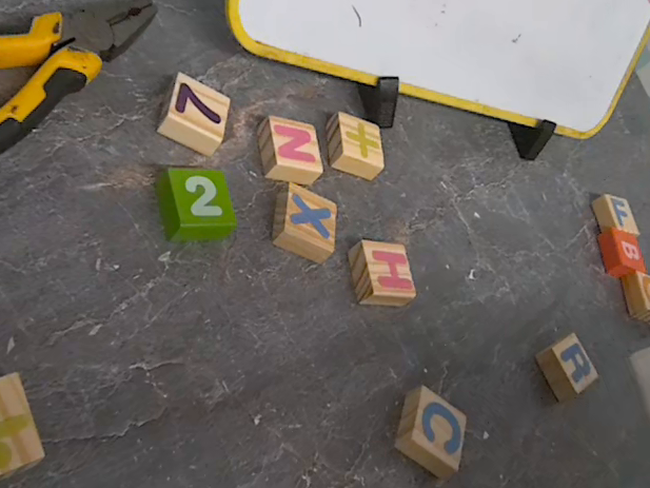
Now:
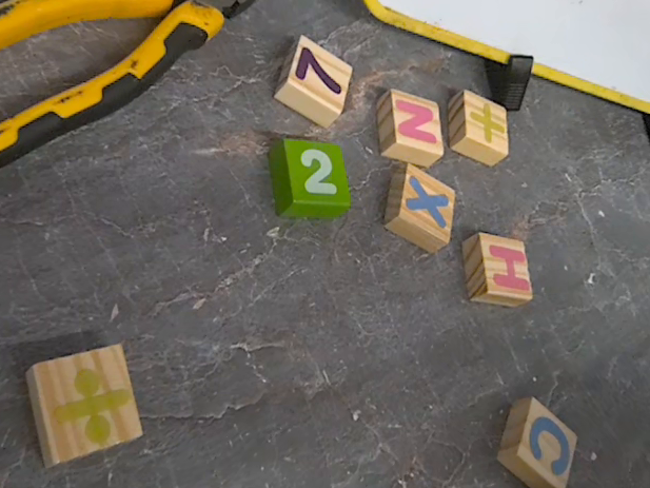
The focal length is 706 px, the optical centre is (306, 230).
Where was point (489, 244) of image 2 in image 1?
[371, 249]
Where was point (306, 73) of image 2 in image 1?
[185, 106]
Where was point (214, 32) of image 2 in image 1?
[93, 74]
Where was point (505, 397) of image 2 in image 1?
[398, 389]
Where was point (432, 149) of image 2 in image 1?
[312, 167]
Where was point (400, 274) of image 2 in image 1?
[291, 285]
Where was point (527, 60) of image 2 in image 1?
[394, 81]
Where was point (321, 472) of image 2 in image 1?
[227, 476]
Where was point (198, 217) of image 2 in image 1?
[89, 249]
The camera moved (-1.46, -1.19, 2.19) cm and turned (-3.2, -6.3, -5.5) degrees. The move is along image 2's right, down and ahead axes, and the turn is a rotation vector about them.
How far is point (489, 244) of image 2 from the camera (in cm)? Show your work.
In image 1: (371, 249)
Lens distortion: small
Corrected for the turn = (371, 249) rotated by (3.2, 6.3, 5.5) degrees = (450, 220)
Disparity in x = 450 - 489 = -39 px
Pixels from centre = 450 - 306 = 144 px
Depth = (focal length * move right - pixels from centre * move ahead) / disparity = (706 * (-1.46) - 144 * 2.19) / (-39) = (-1030.76 - 315.36) / (-39) = -1346.12 / (-39) = 34.5 cm
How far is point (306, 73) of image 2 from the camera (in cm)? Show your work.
In image 1: (185, 106)
Lens distortion: small, but non-square pixels can throw off triangulation
Estimated depth ≈ 32.6 cm
